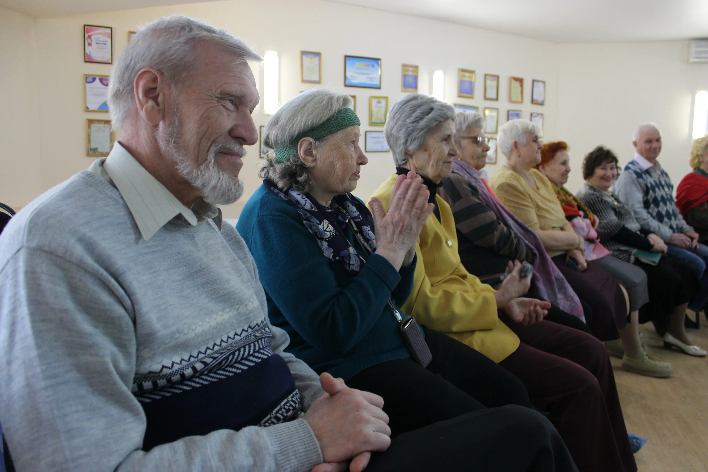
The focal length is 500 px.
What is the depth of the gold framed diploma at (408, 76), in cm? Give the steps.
Edges: (410, 64), (409, 92)
Actual size: about 32.9 cm
Size in the image = sqrt((410 - 409)^2 + (92 - 64)^2) = 28 px
Depth = focal length * actual size / size in the image = 500 * 32.9 / 28 = 587.5 cm
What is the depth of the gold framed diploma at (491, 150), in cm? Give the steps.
Edges: (492, 137), (491, 164)
Actual size: about 35.8 cm
Size in the image = sqrt((492 - 491)^2 + (164 - 137)^2) = 27 px
Depth = focal length * actual size / size in the image = 500 * 35.8 / 27 = 663.0 cm
